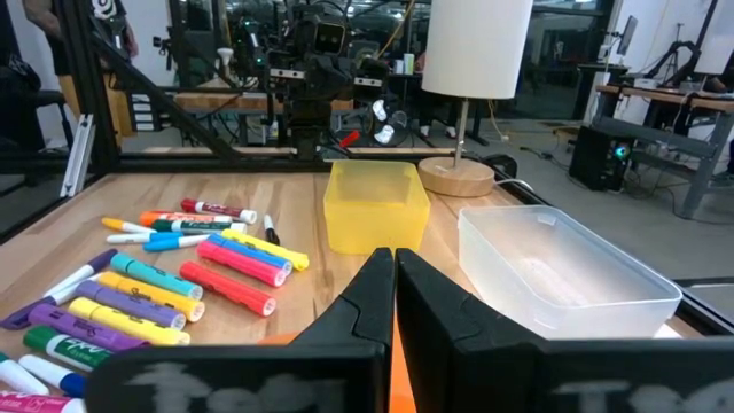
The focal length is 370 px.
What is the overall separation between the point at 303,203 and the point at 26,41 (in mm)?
3643

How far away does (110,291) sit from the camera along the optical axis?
0.35m

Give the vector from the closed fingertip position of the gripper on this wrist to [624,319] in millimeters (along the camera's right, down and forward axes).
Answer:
(193, 71, 182)

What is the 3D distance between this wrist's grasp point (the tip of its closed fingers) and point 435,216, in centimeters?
47.9

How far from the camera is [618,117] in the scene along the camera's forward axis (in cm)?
380.9

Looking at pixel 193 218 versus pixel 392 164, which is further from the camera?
pixel 392 164

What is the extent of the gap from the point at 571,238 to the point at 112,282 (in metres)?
0.49

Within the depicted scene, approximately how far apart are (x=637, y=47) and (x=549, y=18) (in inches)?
42.19

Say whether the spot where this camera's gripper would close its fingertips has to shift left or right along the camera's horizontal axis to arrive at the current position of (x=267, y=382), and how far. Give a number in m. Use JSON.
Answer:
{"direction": "left", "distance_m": 0.020}

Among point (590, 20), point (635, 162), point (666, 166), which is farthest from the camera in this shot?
point (590, 20)

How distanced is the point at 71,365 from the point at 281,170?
492mm

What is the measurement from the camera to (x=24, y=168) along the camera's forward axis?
0.68m

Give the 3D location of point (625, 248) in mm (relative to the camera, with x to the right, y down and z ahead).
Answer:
(1605, 267, 2286)

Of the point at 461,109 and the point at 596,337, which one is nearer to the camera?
the point at 596,337

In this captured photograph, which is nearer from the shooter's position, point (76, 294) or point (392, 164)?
point (76, 294)

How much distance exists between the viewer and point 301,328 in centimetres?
34.0

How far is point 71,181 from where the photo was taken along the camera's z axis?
0.60m

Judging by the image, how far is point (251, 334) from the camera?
32.8 cm

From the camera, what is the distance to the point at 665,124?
3.26m

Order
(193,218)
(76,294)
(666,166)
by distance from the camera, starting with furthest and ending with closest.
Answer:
(666,166) > (193,218) > (76,294)

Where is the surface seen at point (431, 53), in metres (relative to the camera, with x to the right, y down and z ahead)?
(0.111, -0.253, 0.624)

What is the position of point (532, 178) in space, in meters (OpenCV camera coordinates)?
(1.535, -0.244, 3.420)

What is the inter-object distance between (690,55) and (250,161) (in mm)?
4615

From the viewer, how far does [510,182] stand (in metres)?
0.69

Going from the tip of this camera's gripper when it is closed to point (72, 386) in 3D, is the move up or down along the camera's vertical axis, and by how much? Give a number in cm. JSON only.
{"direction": "down", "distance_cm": 10.8}

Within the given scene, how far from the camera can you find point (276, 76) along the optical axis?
530mm

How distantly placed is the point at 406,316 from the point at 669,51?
4912 millimetres
